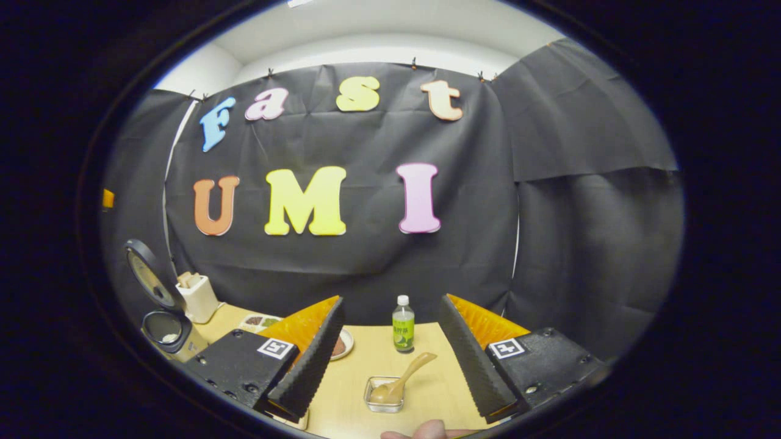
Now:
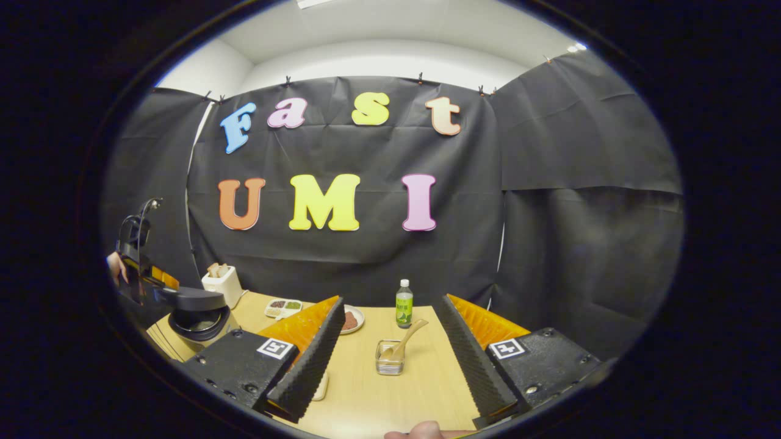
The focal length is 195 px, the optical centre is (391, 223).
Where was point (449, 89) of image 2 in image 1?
[446, 74]
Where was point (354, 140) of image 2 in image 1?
[339, 128]
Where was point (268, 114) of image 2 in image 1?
[246, 107]
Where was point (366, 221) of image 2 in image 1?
[354, 223]
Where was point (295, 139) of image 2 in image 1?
[273, 131]
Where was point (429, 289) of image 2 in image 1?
[432, 302]
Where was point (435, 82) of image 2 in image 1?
[431, 67]
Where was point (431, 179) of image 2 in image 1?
[432, 169]
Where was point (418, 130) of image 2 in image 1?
[414, 115]
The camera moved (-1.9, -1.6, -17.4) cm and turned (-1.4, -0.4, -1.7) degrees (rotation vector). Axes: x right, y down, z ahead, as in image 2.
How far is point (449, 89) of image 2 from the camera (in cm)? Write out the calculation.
Same point in image 1: (446, 74)
Lens distortion: too large to triangulate
Depth ≈ 91.9 cm
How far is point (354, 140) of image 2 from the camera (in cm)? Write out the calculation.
Same point in image 1: (339, 128)
Lens distortion: too large to triangulate
Depth ≈ 89.8 cm
